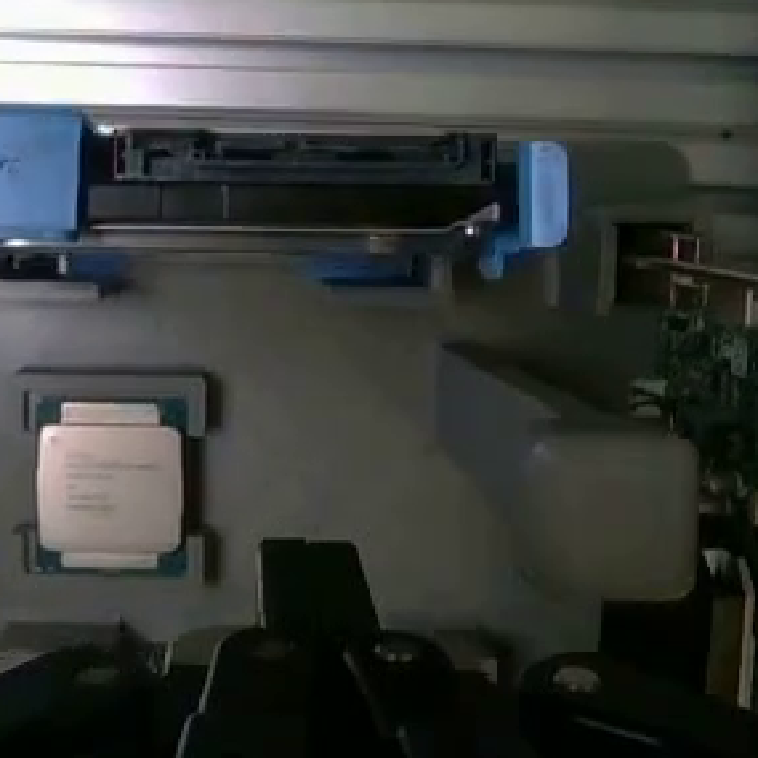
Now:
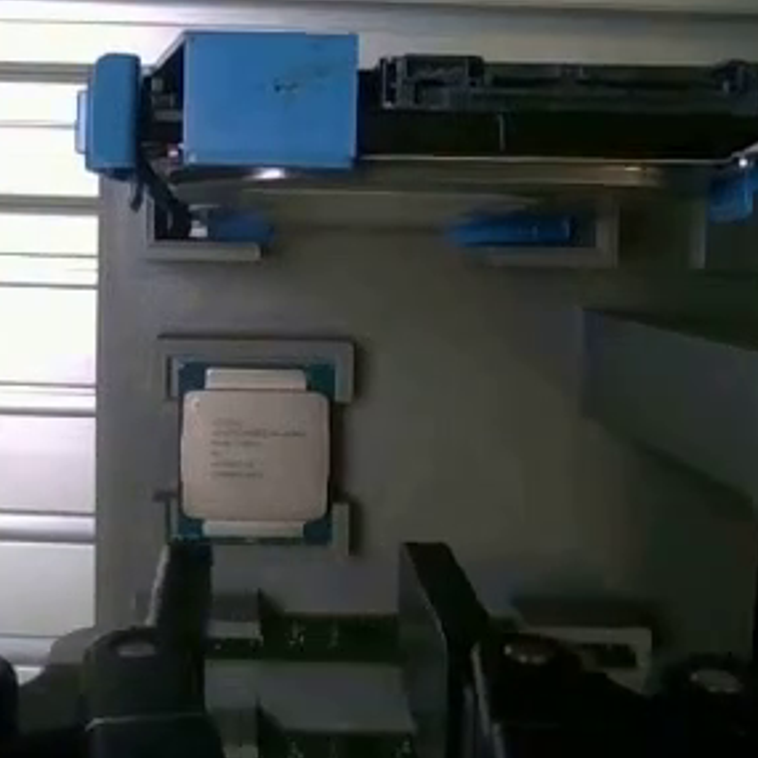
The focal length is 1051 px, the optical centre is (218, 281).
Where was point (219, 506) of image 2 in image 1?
[75, 539]
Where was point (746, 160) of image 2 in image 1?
[472, 228]
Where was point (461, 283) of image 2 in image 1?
[317, 317]
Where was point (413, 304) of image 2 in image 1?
[270, 338]
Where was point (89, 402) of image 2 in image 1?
out of view
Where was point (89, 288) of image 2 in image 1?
out of view
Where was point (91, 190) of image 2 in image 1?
out of view
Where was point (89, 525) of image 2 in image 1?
out of view
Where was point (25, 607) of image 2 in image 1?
out of view
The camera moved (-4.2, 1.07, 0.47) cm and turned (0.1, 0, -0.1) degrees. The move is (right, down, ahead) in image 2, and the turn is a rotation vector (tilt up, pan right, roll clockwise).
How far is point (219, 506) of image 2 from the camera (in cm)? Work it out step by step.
Match in image 1: (75, 539)
Lens distortion: small
Without the rotation = (75, 539) rotated by (-0.1, 0, 0.1) degrees = (74, 541)
Parallax in x = 74 − 219 = -145 px
Pixels from centre = 74 − 218 = -144 px
Depth = (focal length × move right − pixels from centre × move ahead) ÷ parallax = (1051 × (-4.2) − (-144) × 0.47) ÷ (-145) = (-4414.2 − (-67.68)) ÷ (-145) = -4346.52 ÷ (-145) = 30.0 cm
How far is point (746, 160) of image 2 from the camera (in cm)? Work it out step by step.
Match in image 1: (472, 228)
Lens distortion: small
Without the rotation = (472, 228) rotated by (-0.1, 0, 0.1) degrees = (472, 230)
Parallax in x = 472 − 746 = -274 px
Pixels from centre = 472 − 218 = 254 px
Depth = (focal length × move right − pixels from centre × move ahead) ÷ parallax = (1051 × (-4.2) − 254 × 0.47) ÷ (-274) = (-4414.2 − 119.38) ÷ (-274) = -4533.58 ÷ (-274) = 16.5 cm
